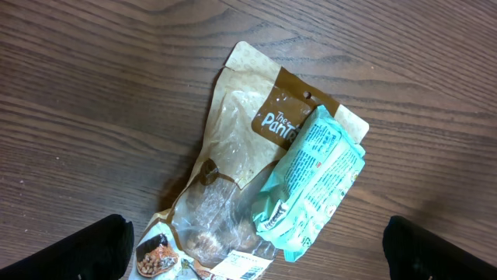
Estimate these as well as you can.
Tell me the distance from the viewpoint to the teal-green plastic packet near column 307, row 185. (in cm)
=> 21.4 centimeters
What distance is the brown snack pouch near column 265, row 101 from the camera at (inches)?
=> 8.4 inches
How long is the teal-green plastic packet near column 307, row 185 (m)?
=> 0.118 meters
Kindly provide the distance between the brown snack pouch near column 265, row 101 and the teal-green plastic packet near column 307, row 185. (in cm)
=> 8.0 centimeters
